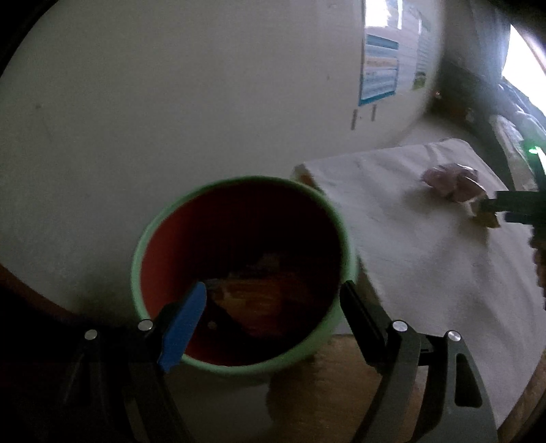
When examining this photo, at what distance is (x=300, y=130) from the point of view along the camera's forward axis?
0.492m

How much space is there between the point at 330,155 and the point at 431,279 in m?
0.567

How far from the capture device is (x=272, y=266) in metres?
0.332

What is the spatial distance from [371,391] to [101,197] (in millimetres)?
429

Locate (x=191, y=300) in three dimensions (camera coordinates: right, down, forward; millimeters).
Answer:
(-39, 34, 93)

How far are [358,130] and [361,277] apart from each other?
0.690 meters

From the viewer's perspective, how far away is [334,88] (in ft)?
1.544

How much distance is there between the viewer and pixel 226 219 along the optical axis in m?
0.307

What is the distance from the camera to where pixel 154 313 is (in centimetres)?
19.4

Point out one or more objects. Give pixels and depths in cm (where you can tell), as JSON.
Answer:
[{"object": "green-rimmed bin", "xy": [143, 252], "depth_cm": 21.5}, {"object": "white cloth", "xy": [409, 255], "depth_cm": 21.2}, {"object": "pink bag", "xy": [450, 180]}]

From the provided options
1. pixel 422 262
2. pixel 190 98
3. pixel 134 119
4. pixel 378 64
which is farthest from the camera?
pixel 378 64

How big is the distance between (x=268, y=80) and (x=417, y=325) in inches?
18.23

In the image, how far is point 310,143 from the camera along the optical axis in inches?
21.75

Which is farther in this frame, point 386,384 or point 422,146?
point 422,146

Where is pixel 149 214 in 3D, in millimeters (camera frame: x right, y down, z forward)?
(-232, -29, 345)

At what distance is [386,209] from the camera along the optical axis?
256mm

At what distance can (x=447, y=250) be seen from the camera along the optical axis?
20.8 centimetres

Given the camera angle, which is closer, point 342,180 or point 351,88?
point 342,180
